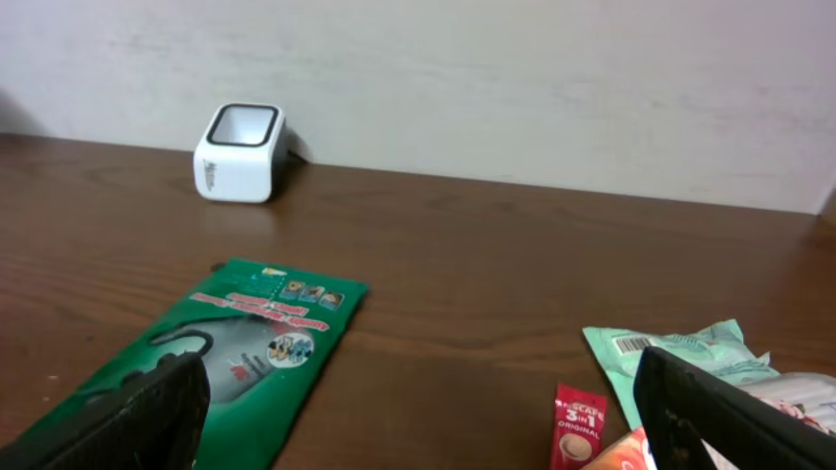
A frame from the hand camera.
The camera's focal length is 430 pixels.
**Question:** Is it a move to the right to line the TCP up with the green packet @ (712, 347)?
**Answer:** Yes.

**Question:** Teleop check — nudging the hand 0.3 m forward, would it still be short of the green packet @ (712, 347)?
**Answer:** No.

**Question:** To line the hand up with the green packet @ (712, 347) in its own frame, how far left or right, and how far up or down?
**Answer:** Right by 0.217 m; down by 0.133 m.

